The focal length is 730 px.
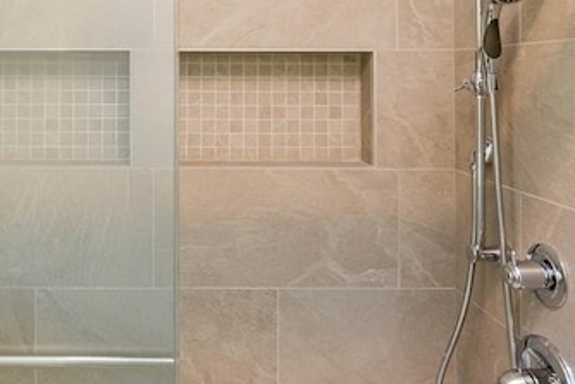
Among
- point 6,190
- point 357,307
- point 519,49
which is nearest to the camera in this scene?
point 6,190

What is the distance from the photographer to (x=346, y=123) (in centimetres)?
197

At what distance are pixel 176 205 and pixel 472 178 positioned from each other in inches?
39.0

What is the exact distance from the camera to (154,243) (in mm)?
925

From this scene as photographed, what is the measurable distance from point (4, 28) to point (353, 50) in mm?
1133

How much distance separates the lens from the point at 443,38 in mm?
1900

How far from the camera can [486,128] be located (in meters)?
1.71

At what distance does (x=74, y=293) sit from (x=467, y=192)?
3.91ft

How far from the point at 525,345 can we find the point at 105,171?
1006 millimetres

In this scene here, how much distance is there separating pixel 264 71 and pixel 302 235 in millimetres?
442

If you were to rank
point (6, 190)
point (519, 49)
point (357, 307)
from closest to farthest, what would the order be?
point (6, 190), point (519, 49), point (357, 307)

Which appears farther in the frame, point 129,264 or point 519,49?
point 519,49

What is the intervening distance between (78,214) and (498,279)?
1.09 meters

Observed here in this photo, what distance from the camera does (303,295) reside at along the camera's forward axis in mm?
1877

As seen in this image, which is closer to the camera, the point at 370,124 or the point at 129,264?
the point at 129,264

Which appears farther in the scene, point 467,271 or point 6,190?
point 467,271

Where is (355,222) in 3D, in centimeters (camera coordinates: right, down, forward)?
(17, 8, 189)

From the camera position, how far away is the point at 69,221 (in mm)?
902

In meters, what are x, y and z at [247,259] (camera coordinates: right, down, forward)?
(-0.11, 0.17, 1.86)

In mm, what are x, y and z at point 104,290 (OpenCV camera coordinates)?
(-235, 126, 908)

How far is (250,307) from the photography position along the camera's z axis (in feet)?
6.10

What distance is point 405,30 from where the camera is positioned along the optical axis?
1.89m

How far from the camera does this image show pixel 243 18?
6.03 feet
